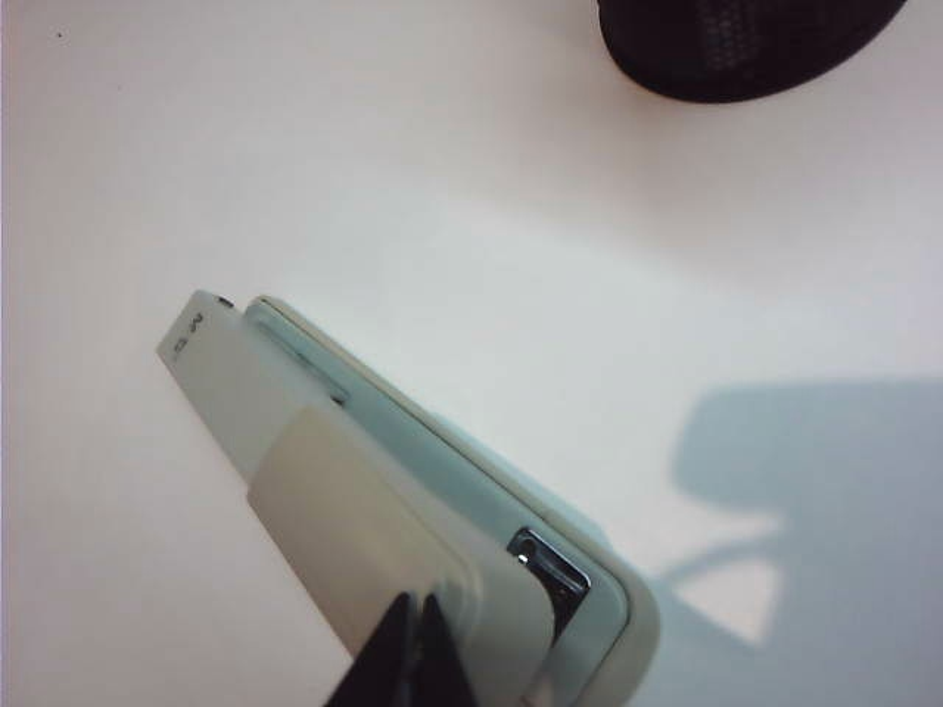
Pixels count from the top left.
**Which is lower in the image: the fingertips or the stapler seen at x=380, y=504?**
the fingertips

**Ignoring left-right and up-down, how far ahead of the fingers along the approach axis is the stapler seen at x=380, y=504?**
1.0 in

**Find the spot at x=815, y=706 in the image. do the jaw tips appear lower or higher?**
higher

